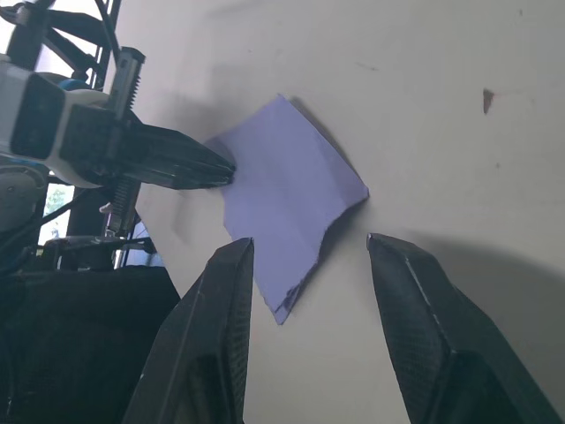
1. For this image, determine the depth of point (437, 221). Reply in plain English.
The depth of point (437, 221) is 107 millimeters.
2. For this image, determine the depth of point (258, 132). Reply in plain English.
The depth of point (258, 132) is 193 millimeters.
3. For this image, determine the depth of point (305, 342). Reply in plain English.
The depth of point (305, 342) is 141 millimeters.
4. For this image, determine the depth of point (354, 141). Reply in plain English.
The depth of point (354, 141) is 138 millimeters.
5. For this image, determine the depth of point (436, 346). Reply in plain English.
The depth of point (436, 346) is 61 millimeters.
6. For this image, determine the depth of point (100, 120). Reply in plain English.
The depth of point (100, 120) is 204 millimeters.
